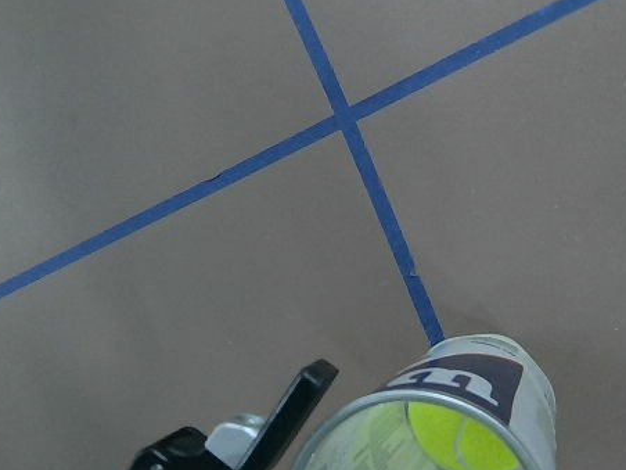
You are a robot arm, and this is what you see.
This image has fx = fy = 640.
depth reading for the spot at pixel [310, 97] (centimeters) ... 40
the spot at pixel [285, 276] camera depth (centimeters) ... 40
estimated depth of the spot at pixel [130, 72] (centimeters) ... 44
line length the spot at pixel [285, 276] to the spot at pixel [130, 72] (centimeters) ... 18
